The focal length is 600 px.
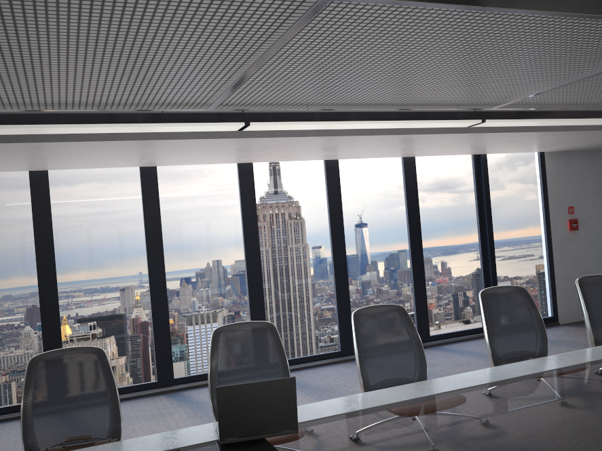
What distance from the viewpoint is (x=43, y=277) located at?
6.39 metres

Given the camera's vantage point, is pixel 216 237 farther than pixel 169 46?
Yes

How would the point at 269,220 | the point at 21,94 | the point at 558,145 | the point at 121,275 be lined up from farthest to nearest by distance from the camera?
the point at 558,145
the point at 269,220
the point at 121,275
the point at 21,94

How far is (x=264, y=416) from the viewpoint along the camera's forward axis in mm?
2750

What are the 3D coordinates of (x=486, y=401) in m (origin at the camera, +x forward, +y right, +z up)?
(3.07, 0.95, -0.90)

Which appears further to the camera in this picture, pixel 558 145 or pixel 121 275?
pixel 558 145

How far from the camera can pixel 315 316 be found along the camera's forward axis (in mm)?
7541

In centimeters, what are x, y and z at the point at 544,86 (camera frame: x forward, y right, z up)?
(302, 122, 70)

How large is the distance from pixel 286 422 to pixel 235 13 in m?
1.86

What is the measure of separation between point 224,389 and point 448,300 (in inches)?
239

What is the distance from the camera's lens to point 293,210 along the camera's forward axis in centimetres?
749

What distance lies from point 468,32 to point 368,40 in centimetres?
34

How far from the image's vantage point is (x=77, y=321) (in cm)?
651

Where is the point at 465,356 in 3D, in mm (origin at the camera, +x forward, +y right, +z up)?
(7336, 2011, -1598)

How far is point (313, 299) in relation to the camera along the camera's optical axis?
24.8 ft

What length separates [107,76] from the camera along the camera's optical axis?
220 cm

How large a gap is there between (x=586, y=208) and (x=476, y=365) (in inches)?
149

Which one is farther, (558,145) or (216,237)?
(558,145)

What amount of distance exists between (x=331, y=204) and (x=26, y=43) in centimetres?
602

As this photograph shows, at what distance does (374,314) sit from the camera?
388 cm

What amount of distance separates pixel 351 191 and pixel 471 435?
5356 millimetres

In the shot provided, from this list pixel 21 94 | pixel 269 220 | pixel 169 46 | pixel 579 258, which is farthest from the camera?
pixel 579 258

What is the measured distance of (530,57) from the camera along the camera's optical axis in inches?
95.9
